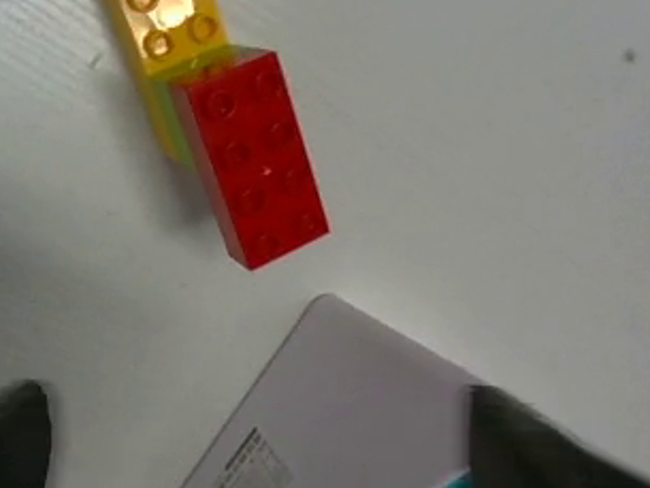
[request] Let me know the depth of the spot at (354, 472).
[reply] 28.1 cm
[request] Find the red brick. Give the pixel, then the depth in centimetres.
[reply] (250, 156), 26.1 cm
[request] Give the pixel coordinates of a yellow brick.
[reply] (167, 3)
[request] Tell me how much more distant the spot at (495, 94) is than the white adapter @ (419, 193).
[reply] white adapter not found
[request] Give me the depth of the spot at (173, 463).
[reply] 34.6 cm
